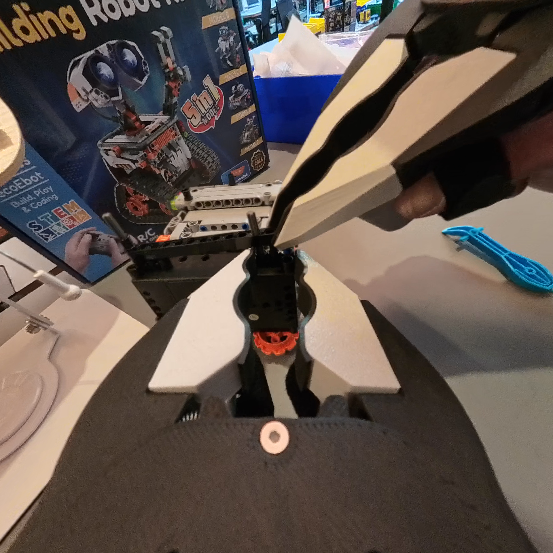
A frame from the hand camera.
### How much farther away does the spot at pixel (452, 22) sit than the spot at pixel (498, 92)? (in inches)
around 0.8 inches

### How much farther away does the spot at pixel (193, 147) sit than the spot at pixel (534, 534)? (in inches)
around 6.7 inches

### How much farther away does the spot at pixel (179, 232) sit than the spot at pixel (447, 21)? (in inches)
around 3.1 inches

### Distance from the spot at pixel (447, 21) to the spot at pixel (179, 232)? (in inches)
around 6.7 inches

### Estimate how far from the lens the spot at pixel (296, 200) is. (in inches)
around 4.4 inches

